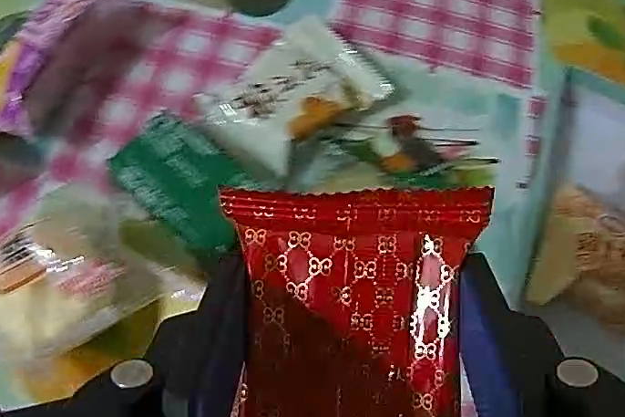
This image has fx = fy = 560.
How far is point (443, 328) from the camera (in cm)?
10.7
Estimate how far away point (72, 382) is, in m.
0.213
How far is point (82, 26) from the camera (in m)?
0.267
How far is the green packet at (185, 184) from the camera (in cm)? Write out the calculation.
Actual span ≈ 4.4 cm
Endpoints: (158, 222), (214, 145)
Span in the image = √((214 - 158)² + (222 - 145)²) = 95 px
Distance from the camera = focal length · actual span / span in the image = 560 · 4.4 / 95 = 25.9 cm
